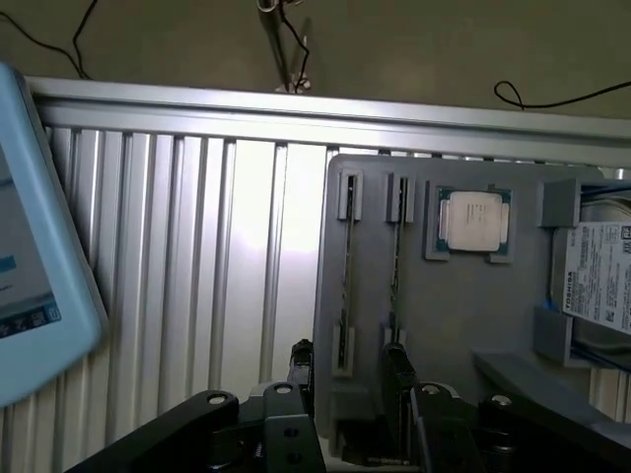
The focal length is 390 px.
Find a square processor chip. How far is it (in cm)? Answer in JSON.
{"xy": [473, 218], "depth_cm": 27.3}
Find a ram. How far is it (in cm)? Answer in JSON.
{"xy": [348, 276], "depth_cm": 28.3}
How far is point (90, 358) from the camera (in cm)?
29.8
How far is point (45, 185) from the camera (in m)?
0.257
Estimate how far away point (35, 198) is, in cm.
25.6
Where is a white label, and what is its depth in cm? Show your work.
Location: (595, 280)
Endpoints: (595, 222), (595, 322)
Size in pixels = 322 - 222 = 100 px
Physical size ≈ 6.1 cm
Distance from the camera = focal length * physical size / size in pixels = 390 * 6.1 / 100 = 23.8 cm
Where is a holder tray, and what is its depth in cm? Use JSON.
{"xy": [464, 315], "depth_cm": 28.7}
